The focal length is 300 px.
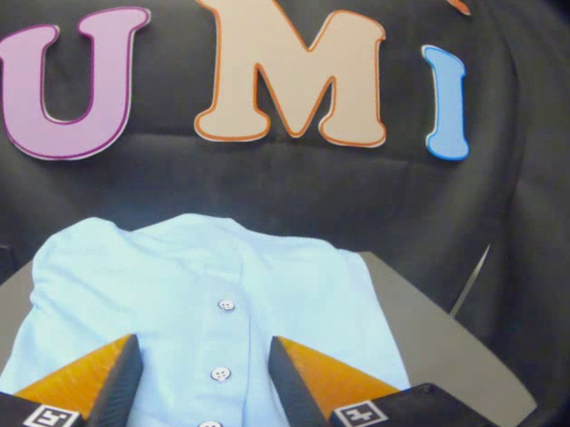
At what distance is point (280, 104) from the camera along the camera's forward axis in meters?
0.431

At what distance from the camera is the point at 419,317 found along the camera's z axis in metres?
0.204

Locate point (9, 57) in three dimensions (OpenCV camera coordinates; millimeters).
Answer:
(-459, -344, 283)

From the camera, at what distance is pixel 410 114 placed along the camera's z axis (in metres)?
0.509

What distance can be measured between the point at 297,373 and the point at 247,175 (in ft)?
1.281

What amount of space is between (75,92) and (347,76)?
17.65 inches

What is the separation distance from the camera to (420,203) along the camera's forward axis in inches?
22.89

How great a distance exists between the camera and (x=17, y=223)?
39.1 cm

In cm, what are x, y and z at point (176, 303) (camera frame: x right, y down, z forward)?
(-6.0, 6.0, 15.4)

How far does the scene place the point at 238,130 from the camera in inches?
16.94

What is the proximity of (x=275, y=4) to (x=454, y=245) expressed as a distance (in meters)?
0.688

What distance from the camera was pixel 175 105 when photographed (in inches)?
15.62

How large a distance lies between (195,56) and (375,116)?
0.317 metres

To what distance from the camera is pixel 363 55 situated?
0.440 m

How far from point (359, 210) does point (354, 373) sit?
456 millimetres

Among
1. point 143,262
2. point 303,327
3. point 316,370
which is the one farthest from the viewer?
point 143,262

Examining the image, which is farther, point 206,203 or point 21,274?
point 206,203

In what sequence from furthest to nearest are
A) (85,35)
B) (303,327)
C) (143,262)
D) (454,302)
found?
1. (454,302)
2. (85,35)
3. (143,262)
4. (303,327)

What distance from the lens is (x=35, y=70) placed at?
31.4 centimetres

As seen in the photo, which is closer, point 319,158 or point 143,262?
point 143,262

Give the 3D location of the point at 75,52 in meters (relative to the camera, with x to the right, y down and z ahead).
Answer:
(-0.314, -0.314, 0.324)

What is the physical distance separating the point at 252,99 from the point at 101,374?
43.1 cm

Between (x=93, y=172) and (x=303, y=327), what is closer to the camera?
(x=303, y=327)
